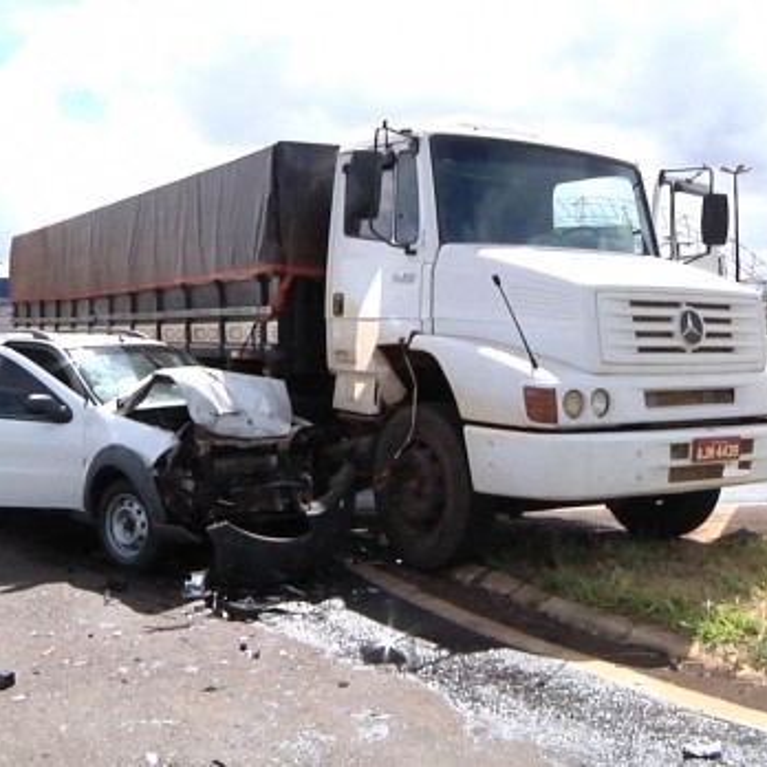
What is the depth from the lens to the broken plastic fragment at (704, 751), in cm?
414.8
